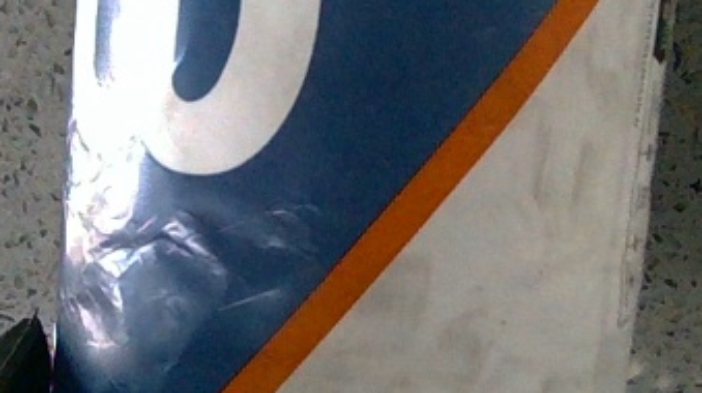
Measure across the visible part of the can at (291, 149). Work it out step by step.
Actual size ≈ 5.9 cm
Edge pixels: (69, 140), (650, 166)
Size in pixels = √((650 - 69)² + (166 - 140)²) = 582 px
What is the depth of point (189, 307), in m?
0.078
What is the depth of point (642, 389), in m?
0.137
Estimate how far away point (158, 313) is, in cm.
7.9
